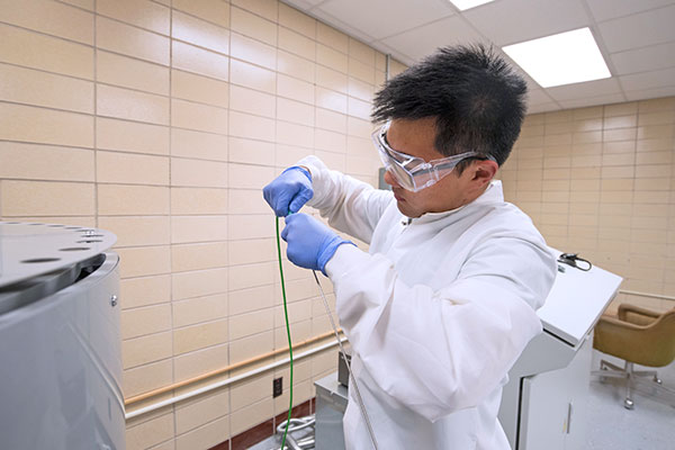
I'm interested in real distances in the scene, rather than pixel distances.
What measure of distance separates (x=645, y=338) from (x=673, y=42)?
2.09 metres

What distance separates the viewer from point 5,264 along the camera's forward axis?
333 millimetres

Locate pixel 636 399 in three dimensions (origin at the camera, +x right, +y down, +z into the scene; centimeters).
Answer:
(230, 135, 271)

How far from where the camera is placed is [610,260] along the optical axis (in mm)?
3932

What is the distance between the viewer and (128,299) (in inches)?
63.8

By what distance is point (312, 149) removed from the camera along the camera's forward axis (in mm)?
2377

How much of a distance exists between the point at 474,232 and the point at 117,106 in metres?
1.57

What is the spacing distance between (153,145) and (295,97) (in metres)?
0.95

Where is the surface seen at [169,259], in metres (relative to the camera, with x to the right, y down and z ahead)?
(-0.83, 0.17, 1.74)

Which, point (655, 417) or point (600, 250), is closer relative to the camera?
point (655, 417)

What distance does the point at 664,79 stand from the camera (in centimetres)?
313

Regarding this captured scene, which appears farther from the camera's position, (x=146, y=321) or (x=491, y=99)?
(x=146, y=321)

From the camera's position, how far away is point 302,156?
2.32m

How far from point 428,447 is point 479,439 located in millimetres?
141

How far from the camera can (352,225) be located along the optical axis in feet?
4.71

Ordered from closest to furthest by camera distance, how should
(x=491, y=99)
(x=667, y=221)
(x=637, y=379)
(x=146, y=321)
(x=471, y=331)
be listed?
(x=471, y=331)
(x=491, y=99)
(x=146, y=321)
(x=637, y=379)
(x=667, y=221)

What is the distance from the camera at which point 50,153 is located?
139 centimetres

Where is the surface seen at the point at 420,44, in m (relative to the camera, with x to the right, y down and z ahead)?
(0.63, -1.37, 2.66)

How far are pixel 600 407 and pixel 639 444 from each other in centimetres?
41

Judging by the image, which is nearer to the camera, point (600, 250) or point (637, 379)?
point (637, 379)

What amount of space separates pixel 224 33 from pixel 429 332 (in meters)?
1.92

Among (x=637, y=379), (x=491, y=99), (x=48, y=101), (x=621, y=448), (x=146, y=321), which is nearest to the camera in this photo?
(x=491, y=99)

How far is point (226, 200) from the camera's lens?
1954mm
